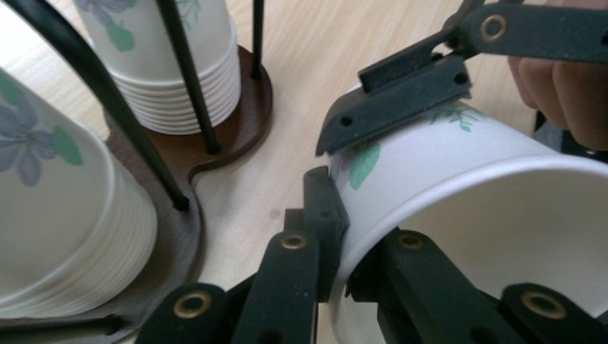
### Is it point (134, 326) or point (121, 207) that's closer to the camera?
point (121, 207)

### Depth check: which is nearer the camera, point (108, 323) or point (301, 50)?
point (108, 323)

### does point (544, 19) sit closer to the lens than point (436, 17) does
yes

